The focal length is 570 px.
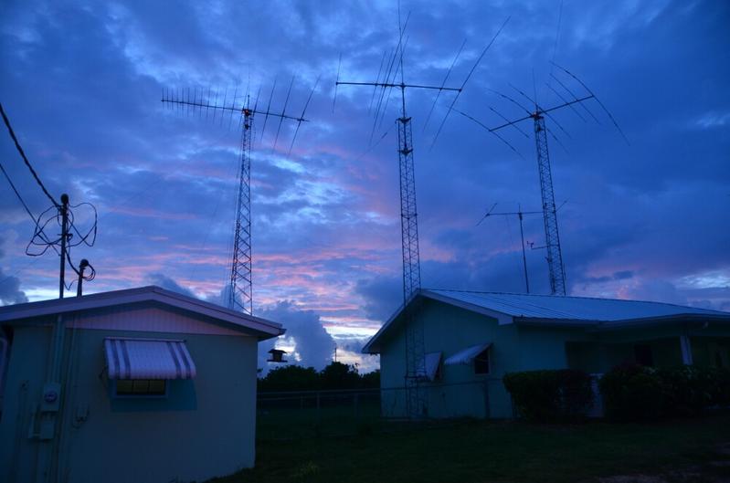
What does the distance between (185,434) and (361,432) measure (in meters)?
5.72

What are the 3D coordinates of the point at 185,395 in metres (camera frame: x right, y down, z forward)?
(-3.12, 2.69, 9.95)

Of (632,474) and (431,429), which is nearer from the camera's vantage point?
(632,474)

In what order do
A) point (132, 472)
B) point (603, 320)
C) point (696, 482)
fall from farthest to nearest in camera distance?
point (603, 320) → point (132, 472) → point (696, 482)

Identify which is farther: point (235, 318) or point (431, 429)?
point (431, 429)

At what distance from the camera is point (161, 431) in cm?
981

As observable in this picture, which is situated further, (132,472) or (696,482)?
(132,472)

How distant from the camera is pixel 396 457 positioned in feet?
35.4

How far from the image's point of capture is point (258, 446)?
13.7m

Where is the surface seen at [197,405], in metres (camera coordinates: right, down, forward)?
(-3.01, 2.96, 10.25)

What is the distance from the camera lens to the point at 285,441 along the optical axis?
14117 mm

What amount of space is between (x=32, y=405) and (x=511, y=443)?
8814 millimetres

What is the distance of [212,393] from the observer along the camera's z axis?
10.5m

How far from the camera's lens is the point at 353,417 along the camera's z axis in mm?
18766

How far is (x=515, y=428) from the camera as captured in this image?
13906 mm

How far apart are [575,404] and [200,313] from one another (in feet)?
31.6

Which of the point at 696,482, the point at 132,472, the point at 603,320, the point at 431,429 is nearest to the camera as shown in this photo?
the point at 696,482

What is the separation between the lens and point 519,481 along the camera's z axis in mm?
8008

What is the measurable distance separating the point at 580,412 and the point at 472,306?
179 inches

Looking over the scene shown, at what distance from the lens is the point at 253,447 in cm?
1080

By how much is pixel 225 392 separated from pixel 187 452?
1.20 metres

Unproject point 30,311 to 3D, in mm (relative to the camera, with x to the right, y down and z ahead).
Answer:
(-5260, 1107, 8969)

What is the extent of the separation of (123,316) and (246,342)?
2305mm
